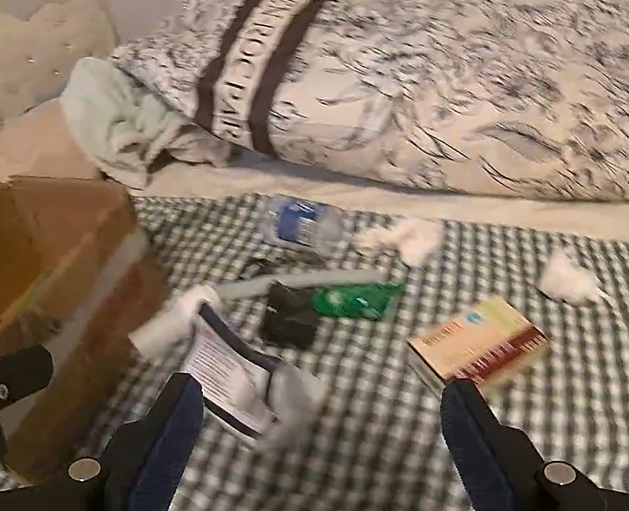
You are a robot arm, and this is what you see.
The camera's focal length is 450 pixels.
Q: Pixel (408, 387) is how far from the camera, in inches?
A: approximately 14.0 inches
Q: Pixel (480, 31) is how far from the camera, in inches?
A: approximately 23.4 inches
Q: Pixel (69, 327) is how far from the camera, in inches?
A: approximately 12.5 inches
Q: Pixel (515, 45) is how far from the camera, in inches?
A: approximately 23.9 inches
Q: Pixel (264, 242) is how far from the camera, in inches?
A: approximately 22.0 inches
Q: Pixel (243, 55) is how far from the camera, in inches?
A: approximately 23.1 inches
